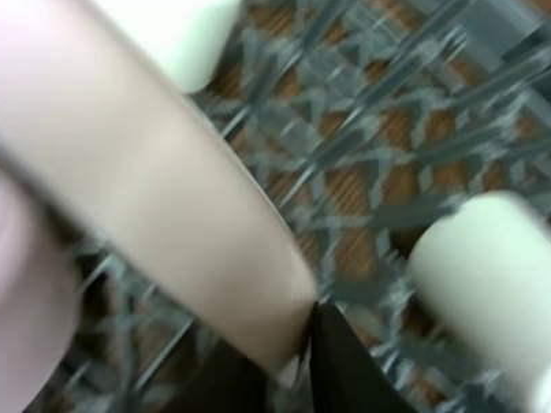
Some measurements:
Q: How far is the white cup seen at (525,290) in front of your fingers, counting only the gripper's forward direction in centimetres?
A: About 7.8 centimeters along the axis.
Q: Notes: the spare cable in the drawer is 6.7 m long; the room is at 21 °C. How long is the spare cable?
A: The spare cable is 6.7 m long.
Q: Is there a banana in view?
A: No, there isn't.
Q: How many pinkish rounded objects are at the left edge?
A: Just one.
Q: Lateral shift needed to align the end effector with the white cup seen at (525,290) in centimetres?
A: About 10.1 centimeters to the right.
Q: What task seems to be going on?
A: The gripper seems to be loading or unloading dishes at a dish rack.
